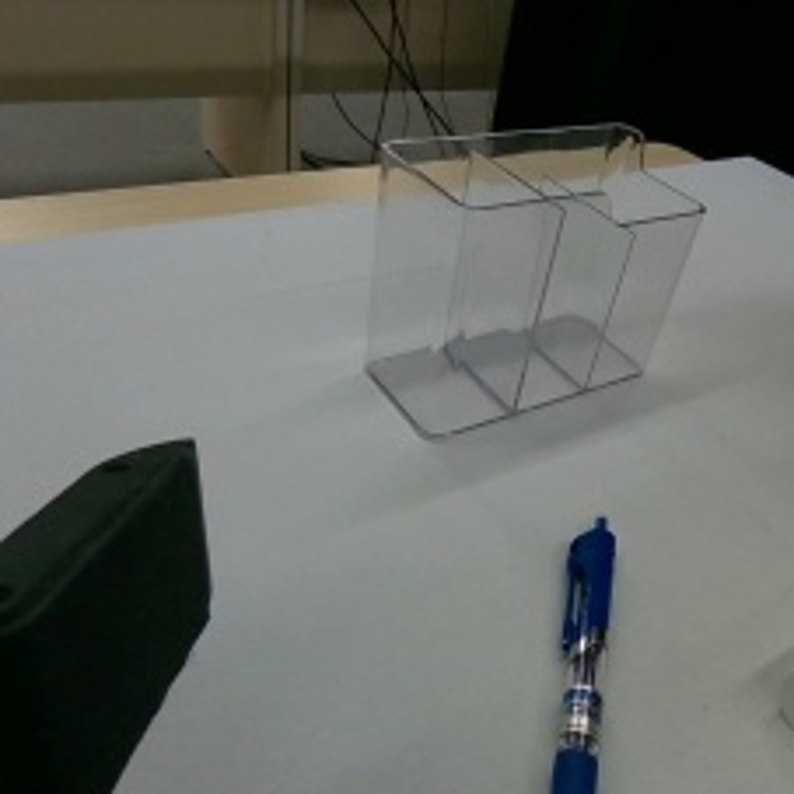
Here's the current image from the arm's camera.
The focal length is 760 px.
- The organiser at (533, 232) should sit in the middle of the final image. Trimming is not allowed, only adding canvas: which side, left or right?
= right
- Would a small pan to the right move the organiser at (533, 232) closer to the edge of the picture?
= no
